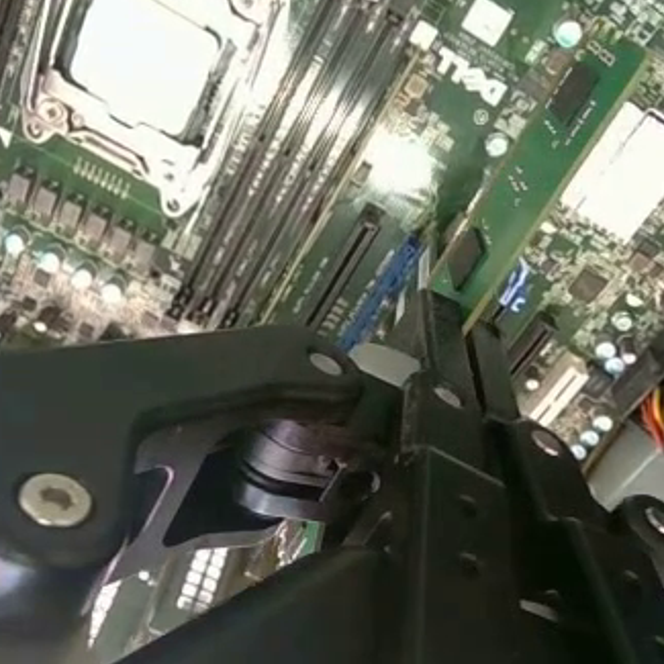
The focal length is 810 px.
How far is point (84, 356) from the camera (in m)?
0.094
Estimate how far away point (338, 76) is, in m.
0.279
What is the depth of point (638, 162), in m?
0.280
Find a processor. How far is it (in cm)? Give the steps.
Position in the image: (139, 54)
Edge pixels: (80, 28), (202, 95)
Size in the image = sqrt((202 - 80)**2 + (95 - 28)**2) = 139 px
True size ~ 4.5 cm
Depth = focal length * true size / size in the image = 810 * 4.5 / 139 = 26.2 cm
